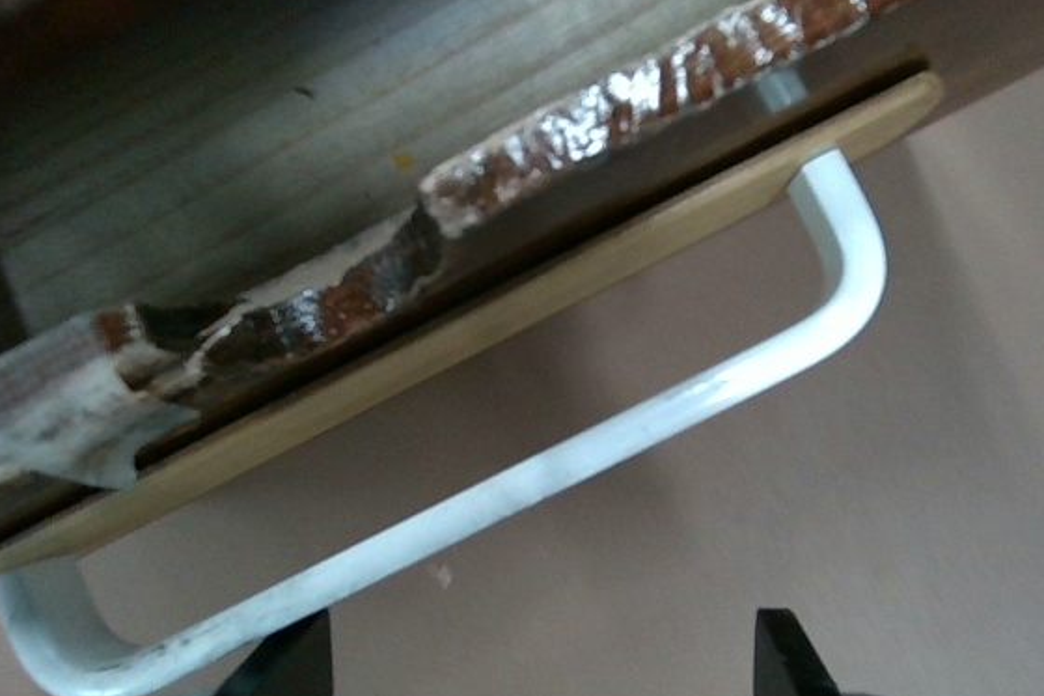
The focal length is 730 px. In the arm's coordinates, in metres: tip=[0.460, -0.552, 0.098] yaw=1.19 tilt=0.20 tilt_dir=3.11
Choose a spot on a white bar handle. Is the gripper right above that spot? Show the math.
White bar handle: pixel (73, 655)
Going straight down, the gripper lands at: (581, 567)
Error right in the image: about -0.078 m
Error up in the image: about 0.010 m (measured in the arm's xy plane; from this camera angle, the point appears below the landing spot)
Image right, in the arm's axes = (cos(yaw), sin(yaw)) = (cos(1.19), sin(1.19)) = (0.372, 0.928)
Image up, in the arm's axes = (-sin(yaw), cos(yaw)) = (-0.928, 0.372)
Move = error right * image right + error up * image up = -0.078 * (0.372, 0.928) + 0.010 * (-0.928, 0.372) = (-0.038, -0.069) m
New position = tip + move = (0.460, -0.552) + (-0.038, -0.069) = (0.422, -0.621) m
Length of the move = sqrt((-0.038)^2 + (-0.069)^2) = 0.079 m
Lined up (within 0.02 m)? 0.079 >= 0.02, so no
